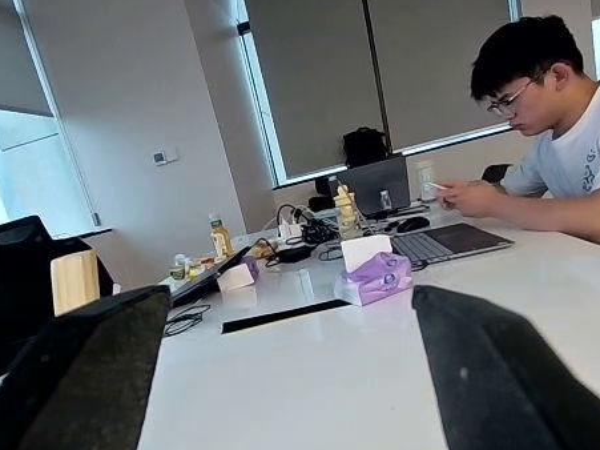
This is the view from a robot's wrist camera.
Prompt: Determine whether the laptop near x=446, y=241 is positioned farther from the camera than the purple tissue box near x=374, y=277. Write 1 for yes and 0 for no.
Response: 1

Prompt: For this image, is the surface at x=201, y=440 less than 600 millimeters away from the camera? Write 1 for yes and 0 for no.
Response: 1

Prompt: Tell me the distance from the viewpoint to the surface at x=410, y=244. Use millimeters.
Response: 1035 millimeters

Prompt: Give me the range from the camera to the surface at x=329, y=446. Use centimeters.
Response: 35.0 centimeters

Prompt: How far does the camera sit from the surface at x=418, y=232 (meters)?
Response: 1.196 meters

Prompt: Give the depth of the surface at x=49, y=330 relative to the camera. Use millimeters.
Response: 70 millimeters

